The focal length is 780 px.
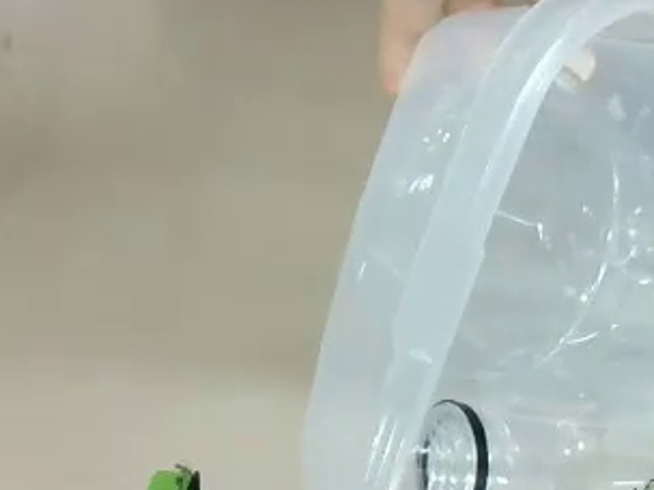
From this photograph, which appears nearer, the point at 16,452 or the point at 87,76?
the point at 87,76

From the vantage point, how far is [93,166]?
364 mm

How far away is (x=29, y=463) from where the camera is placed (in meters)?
0.397

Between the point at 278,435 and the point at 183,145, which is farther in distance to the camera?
the point at 278,435

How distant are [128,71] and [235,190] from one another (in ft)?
0.261

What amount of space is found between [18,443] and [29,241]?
11.4 cm

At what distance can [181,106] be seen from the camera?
0.368 metres

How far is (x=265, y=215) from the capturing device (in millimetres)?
396

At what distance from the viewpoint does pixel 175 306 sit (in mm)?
396

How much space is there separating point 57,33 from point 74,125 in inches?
1.77

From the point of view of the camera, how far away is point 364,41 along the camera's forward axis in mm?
383

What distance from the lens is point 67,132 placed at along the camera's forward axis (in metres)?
0.356

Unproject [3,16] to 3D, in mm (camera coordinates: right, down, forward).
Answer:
(-150, -108, 332)

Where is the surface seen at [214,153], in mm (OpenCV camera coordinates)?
(-55, -45, 379)

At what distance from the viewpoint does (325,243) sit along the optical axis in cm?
41.0

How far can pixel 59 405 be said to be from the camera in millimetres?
394

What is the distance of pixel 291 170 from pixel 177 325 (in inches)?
3.90

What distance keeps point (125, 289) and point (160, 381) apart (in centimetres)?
5.6

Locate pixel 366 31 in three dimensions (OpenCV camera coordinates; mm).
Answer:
(19, -107, 382)

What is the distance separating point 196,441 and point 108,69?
0.206 m
